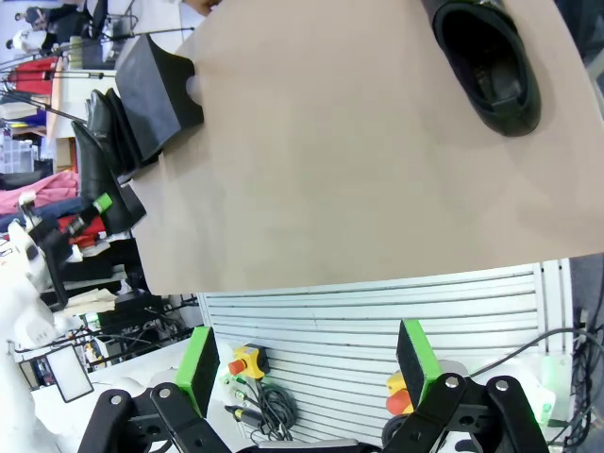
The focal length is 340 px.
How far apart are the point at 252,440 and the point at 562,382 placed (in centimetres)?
97.9

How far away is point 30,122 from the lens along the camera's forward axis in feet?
9.621

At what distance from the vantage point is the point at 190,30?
213.8cm

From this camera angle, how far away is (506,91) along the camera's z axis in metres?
0.291

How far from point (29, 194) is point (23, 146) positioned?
6594mm

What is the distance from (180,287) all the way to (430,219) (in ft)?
2.304

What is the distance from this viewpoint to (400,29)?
0.373m

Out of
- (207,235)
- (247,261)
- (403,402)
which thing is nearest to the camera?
(403,402)

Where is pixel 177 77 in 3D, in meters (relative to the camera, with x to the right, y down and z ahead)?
(-0.260, -0.326, 0.643)

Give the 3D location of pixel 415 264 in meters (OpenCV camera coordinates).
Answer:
(0.148, 0.041, 0.427)

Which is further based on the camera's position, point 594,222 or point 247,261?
point 247,261

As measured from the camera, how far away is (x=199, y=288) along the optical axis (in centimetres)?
81.3

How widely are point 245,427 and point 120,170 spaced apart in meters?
0.928

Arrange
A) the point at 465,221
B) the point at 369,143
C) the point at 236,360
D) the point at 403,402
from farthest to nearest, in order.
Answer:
the point at 236,360, the point at 403,402, the point at 369,143, the point at 465,221

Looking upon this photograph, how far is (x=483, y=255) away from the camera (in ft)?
1.194

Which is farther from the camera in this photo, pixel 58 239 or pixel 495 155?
pixel 58 239

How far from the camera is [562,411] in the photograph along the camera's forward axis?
0.389 metres

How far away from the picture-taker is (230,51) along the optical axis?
1.940ft

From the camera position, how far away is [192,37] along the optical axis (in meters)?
0.668

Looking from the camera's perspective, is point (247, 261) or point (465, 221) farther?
point (247, 261)

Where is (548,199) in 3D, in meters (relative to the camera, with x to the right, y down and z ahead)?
(0.265, -0.035, 0.300)

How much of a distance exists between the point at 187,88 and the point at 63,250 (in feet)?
1.390

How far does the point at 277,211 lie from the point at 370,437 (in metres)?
0.576
